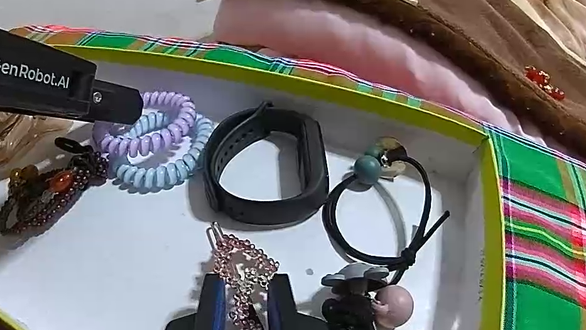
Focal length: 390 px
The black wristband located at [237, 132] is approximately 5.3 cm in width.
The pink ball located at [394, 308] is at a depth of 12.0 cm.
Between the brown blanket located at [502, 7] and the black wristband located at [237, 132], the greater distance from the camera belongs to the brown blanket.
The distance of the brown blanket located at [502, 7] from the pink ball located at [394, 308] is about 45.5 cm.
